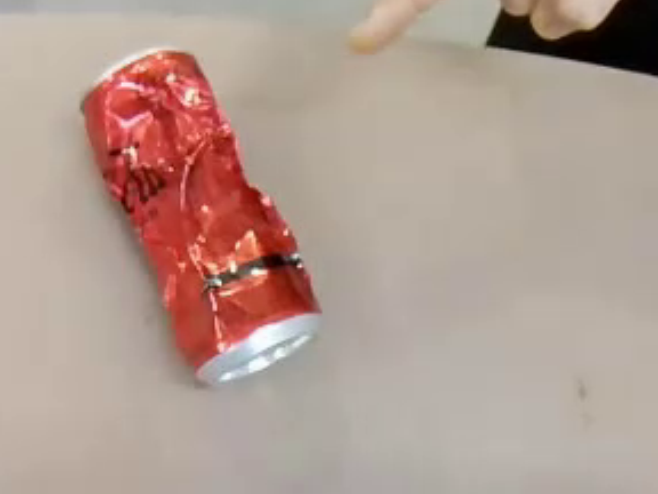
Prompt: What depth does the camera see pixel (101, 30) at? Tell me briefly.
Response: Pixel (101, 30) has a depth from the camera of 36.8 centimetres.

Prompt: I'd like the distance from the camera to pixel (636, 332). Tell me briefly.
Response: From the viewpoint of this photo, pixel (636, 332) is 39.1 centimetres away.

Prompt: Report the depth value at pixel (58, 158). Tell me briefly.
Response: The distance between the lens and pixel (58, 158) is 34.2 centimetres.

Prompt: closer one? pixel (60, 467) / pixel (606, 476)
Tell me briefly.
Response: Checking pixel (60, 467) against pixel (606, 476), the one with less depth is pixel (60, 467).

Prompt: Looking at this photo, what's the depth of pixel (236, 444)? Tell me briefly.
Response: The range from the camera to pixel (236, 444) is 32.3 centimetres.

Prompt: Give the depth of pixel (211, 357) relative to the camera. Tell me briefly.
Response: Relative to the camera, pixel (211, 357) sits at a depth of 29.1 centimetres.

